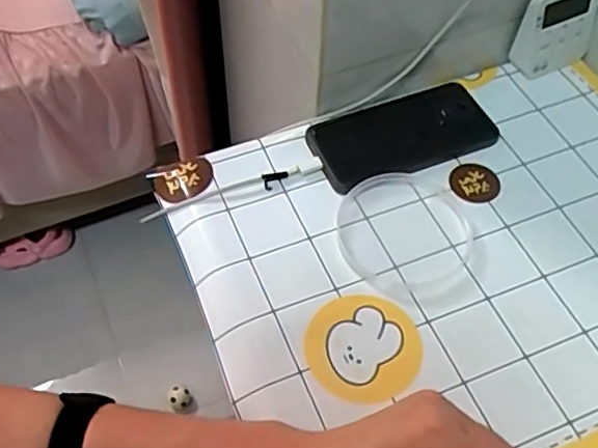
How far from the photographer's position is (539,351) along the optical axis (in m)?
0.447

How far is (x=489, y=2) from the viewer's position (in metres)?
0.552

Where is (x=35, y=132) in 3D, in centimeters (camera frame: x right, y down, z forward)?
(-42.0, -14.6, 101.7)

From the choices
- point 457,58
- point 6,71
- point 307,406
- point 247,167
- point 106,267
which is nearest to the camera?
point 307,406

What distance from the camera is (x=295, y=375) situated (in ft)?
1.413

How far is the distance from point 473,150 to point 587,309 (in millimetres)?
157

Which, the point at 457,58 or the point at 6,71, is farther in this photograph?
the point at 6,71

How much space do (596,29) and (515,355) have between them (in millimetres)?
339

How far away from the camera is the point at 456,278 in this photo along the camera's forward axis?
47.3cm

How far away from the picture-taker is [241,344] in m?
0.446

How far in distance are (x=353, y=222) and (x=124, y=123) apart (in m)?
0.684

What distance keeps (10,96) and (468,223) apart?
740 millimetres

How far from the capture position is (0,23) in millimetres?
968

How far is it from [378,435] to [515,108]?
360 mm

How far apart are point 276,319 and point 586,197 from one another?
27.3 centimetres

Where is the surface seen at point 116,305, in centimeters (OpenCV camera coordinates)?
(-40.8, 18.3, 143.1)

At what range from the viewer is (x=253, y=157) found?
53.4 centimetres

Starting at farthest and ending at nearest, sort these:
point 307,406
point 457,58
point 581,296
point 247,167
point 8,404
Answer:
point 457,58, point 247,167, point 581,296, point 307,406, point 8,404

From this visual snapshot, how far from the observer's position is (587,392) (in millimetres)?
430

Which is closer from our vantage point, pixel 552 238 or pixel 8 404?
pixel 8 404

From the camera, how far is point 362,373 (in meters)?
0.434

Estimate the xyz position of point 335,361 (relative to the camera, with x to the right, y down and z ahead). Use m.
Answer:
(0.025, 0.093, 0.436)

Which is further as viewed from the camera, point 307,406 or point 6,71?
point 6,71
